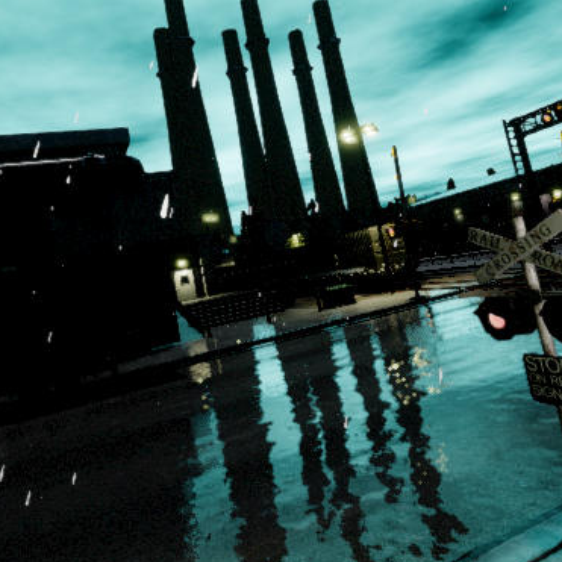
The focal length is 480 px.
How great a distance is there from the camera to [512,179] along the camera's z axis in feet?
190

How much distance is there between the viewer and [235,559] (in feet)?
19.0

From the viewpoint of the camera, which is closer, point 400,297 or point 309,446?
point 309,446

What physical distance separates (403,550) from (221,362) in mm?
13216

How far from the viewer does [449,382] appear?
1093 cm

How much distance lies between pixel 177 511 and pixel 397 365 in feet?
24.7

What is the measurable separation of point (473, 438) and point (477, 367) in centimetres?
413

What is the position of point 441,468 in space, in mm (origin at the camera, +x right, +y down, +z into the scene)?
(2126, 2473, 7101)

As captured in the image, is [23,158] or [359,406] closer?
[359,406]

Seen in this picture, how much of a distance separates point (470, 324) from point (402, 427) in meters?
9.17

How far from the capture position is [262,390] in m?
13.1

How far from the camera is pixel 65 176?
20.4 meters

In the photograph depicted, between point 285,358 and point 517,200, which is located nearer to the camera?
point 285,358

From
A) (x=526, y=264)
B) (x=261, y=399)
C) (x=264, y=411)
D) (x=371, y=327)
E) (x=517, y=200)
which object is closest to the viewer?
(x=526, y=264)

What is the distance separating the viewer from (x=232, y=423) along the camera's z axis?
1073 centimetres

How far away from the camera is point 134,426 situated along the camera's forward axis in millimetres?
11828

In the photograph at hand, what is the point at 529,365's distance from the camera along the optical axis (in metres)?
4.66

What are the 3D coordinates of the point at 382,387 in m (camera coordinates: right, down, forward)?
(2.22, 2.30, 11.47)

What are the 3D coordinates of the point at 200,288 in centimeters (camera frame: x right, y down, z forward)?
(-648, 45, 3838)

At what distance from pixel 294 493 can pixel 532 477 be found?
298cm

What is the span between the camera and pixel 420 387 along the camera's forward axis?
1097 centimetres

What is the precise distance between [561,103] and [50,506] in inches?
1194

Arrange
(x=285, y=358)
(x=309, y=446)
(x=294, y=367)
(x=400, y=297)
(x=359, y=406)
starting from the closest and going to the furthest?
(x=309, y=446) → (x=359, y=406) → (x=294, y=367) → (x=285, y=358) → (x=400, y=297)
